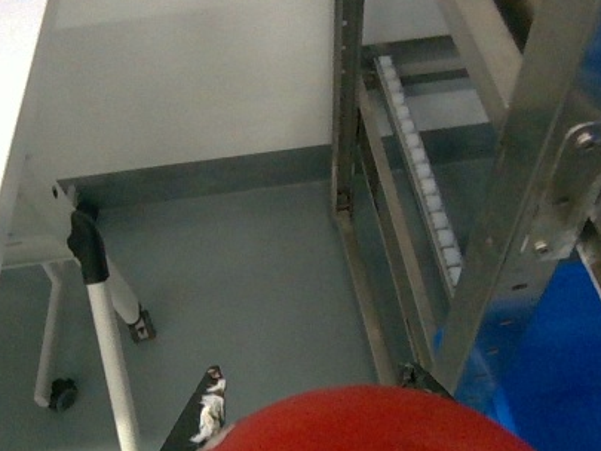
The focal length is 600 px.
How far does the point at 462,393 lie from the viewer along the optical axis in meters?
0.61

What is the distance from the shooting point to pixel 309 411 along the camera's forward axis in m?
0.08

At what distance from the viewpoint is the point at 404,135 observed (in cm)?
110.4

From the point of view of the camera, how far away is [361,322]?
120.5cm

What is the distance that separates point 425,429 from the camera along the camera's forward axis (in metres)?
0.07

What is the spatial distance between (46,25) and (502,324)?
1.859 feet

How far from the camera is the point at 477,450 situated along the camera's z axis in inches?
2.89

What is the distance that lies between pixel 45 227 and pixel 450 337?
0.53 meters

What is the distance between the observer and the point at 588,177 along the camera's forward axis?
15.53 inches

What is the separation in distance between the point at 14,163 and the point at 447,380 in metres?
0.46

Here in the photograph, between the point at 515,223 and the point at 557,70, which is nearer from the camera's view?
the point at 557,70

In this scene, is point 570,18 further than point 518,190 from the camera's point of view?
No

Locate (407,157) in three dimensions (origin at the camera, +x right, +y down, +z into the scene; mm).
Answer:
(186, -117, 1077)

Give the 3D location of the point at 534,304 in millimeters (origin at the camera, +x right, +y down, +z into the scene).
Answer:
(191, 66, 501)

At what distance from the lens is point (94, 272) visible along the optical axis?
827mm

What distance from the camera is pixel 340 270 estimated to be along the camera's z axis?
50.88 inches

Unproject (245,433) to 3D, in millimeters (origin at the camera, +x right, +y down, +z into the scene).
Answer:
(-7, 27, 76)

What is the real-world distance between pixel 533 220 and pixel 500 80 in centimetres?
10.7

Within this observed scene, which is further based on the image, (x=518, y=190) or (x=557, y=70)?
(x=518, y=190)

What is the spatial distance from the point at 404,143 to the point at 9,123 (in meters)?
0.72

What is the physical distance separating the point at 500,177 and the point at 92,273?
59.1cm
